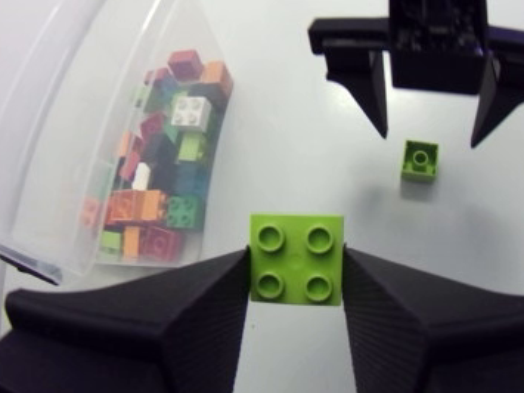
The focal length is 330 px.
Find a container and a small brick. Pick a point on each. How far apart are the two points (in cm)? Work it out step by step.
Container: at (43, 121), depth ≈ 27.0 cm
Small brick: at (419, 161), depth ≈ 29.0 cm
Gap across the image ≈ 37.3 cm
Depth gap = 29.0 - 27.0 = 2.0 cm
Straight-line distance = sqrt(gap across the image^2 + depth gap^2) = sqrt(37.3^2 + 2.0^2) = 37.4 cm
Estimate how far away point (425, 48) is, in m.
0.153
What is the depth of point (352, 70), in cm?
21.1
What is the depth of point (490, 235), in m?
0.258
